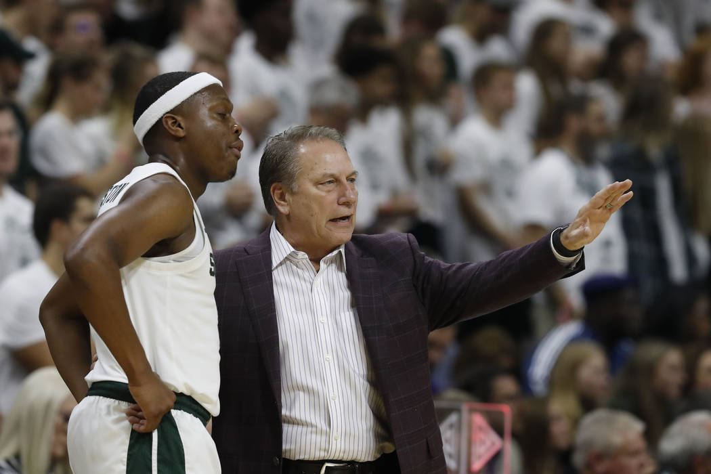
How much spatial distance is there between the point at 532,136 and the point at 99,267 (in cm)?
1340

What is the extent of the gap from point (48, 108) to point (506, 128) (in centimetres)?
555

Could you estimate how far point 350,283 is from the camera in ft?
24.2

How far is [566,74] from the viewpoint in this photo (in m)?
19.1

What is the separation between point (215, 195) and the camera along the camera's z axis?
13.7 metres

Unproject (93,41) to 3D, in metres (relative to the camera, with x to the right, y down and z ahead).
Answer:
(-1.76, -1.32, 14.70)

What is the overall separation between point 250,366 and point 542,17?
534 inches

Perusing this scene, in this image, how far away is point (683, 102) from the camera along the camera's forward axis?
20.4 metres

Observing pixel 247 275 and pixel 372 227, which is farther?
pixel 372 227

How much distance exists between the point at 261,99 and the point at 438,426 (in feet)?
25.4

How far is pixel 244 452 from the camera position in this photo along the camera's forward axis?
703 cm

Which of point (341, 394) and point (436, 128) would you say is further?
point (436, 128)

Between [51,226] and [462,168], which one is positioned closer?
[51,226]

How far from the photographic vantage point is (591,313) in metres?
15.4

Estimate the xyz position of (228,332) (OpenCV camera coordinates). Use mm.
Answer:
(-421, 316, 7234)

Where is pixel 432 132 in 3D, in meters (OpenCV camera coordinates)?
(0.60, -0.82, 17.06)

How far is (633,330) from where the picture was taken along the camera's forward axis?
15523 millimetres

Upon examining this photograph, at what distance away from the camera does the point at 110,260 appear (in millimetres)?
5523

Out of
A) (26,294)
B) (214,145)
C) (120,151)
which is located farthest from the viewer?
(120,151)

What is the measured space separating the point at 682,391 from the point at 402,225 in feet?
8.70

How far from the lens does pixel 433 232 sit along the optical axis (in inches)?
620

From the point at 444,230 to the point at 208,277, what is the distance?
10699 millimetres

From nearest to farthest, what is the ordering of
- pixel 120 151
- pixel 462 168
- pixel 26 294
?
1. pixel 26 294
2. pixel 120 151
3. pixel 462 168
